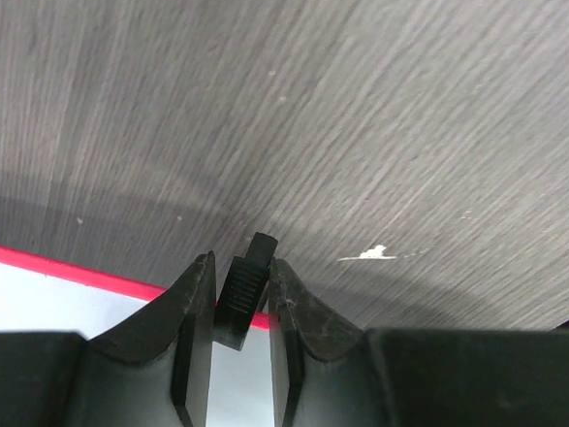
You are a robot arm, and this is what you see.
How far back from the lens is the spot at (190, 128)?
146 mm

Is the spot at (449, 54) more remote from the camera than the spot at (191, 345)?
yes

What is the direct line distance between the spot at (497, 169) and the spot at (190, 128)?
109 mm

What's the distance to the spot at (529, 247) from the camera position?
176 mm

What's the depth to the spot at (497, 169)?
153 mm

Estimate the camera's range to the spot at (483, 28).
124 mm

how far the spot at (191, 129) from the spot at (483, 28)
95 mm

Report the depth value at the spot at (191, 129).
146 mm

